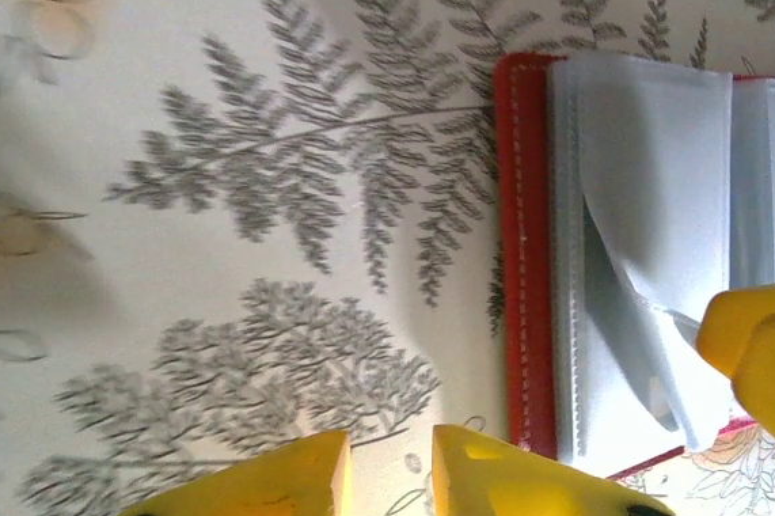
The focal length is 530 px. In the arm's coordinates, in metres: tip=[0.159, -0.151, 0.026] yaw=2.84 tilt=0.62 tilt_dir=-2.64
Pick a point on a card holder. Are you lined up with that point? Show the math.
Card holder: pixel (520, 246)
Spot straight below the gripper: (356, 427)
Gap right in the picture ~ 0.036 m
Gap up in the picture ~ 0.037 m
Picture right, in the arm's axes = (cos(yaw), sin(yaw)) = (cos(2.84), sin(2.84)) = (-0.955, 0.297)
Picture up, in the arm's axes = (-sin(yaw), cos(yaw)) = (-0.297, -0.955)
Move = gap right * picture right + gap up * picture up = 0.036 * (-0.955, 0.297) + 0.037 * (-0.297, -0.955) = (-0.045, -0.025) m
Target = tip + move = (0.159, -0.151) + (-0.045, -0.025) = (0.114, -0.176) m
Distance to move = sqrt((-0.045)**2 + (-0.025)**2) = 0.051 m
Lined up (within 0.02 m)? 0.051 >= 0.02, so no
